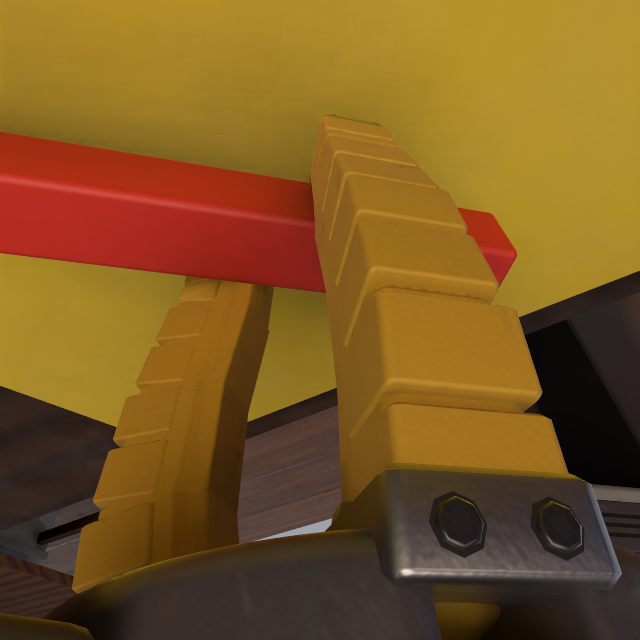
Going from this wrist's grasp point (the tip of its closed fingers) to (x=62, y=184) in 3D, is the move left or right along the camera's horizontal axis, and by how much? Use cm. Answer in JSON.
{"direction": "left", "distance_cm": 5.7}

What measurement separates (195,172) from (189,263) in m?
0.023

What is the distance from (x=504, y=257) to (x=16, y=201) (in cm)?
11.8

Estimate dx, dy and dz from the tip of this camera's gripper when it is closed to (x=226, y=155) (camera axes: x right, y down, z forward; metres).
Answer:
(-0.031, -0.034, 0.018)

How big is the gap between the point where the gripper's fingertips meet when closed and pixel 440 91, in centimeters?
6.4

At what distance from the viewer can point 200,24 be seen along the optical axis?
126mm

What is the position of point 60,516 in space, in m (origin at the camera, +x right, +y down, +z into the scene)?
(-1.103, 0.835, 2.069)

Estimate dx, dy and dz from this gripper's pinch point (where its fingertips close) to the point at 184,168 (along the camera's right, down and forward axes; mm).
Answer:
(-35, -19, -17)

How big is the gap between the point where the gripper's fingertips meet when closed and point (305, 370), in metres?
0.149

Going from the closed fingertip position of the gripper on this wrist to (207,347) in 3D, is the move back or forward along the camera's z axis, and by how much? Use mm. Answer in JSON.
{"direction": "back", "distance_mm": 25}

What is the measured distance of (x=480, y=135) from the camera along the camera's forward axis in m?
0.166

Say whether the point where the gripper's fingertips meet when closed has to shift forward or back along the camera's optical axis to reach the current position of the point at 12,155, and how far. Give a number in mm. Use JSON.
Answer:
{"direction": "back", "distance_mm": 29}

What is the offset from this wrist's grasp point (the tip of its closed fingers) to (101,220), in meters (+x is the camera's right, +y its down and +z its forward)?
(-0.051, -0.003, -0.027)

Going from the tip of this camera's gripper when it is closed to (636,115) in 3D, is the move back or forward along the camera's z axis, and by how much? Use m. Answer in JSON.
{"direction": "forward", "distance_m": 0.030}

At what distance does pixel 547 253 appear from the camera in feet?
0.739

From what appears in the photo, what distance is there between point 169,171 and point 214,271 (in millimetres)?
27

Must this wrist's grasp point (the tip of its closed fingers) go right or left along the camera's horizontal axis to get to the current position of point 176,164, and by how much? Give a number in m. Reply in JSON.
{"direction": "left", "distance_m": 0.037}

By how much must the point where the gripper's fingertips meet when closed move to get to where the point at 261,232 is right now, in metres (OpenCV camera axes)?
(-0.015, -0.002, -0.022)

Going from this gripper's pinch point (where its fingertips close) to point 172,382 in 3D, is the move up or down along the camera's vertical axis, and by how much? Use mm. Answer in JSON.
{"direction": "down", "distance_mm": 34}

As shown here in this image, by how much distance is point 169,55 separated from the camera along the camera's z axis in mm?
131
